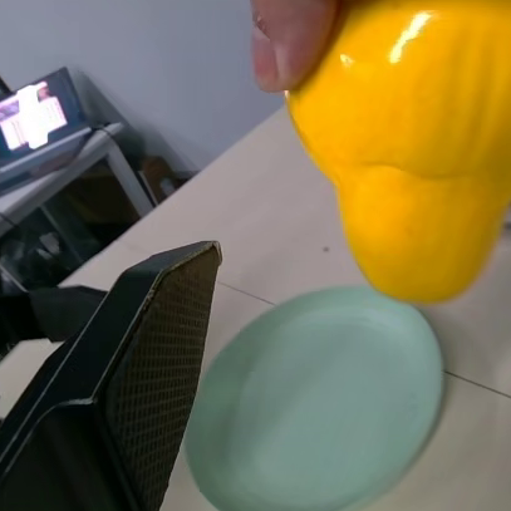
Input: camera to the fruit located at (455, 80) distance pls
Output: approx. 8.0 cm
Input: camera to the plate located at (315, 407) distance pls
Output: approx. 34.2 cm
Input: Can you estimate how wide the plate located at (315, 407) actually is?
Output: approx. 18.8 cm
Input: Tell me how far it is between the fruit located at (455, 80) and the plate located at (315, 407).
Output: approx. 30.1 cm
